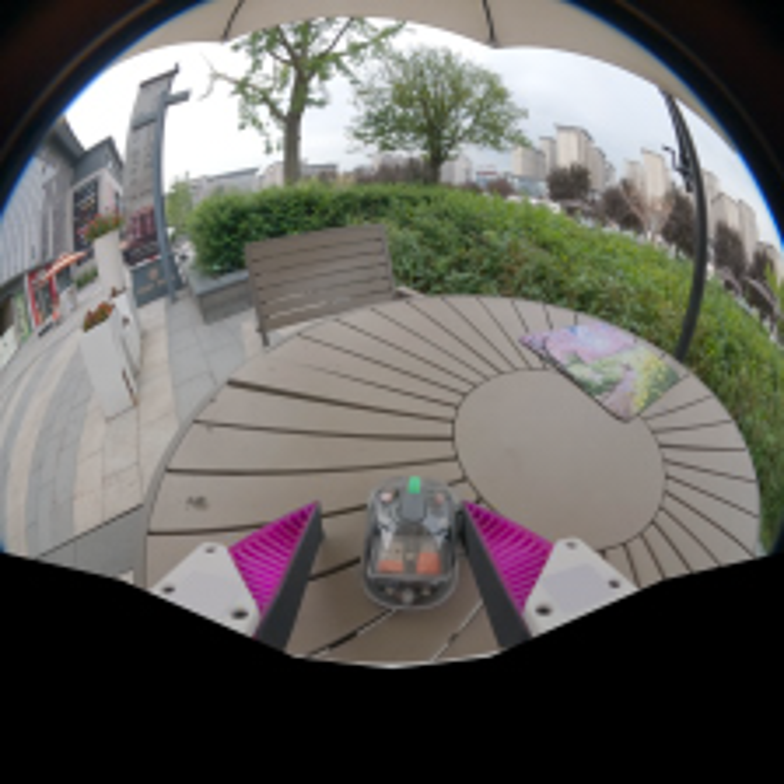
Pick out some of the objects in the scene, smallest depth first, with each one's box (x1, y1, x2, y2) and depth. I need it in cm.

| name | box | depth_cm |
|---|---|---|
| colorful floral mouse pad | [522, 322, 679, 420] | 36.3 |
| brown slatted chair | [245, 224, 413, 346] | 92.1 |
| green tree | [164, 175, 196, 242] | 319.5 |

